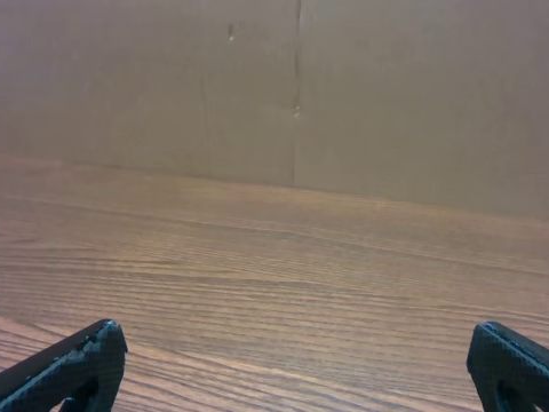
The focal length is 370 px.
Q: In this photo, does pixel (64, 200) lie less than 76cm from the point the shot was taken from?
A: Yes.
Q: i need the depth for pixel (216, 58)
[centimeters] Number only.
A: 57.5
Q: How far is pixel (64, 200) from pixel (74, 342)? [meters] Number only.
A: 0.565
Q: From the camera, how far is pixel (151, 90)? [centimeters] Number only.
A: 62.2
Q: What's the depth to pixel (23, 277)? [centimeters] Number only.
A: 40.7
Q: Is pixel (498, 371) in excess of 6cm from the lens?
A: Yes.
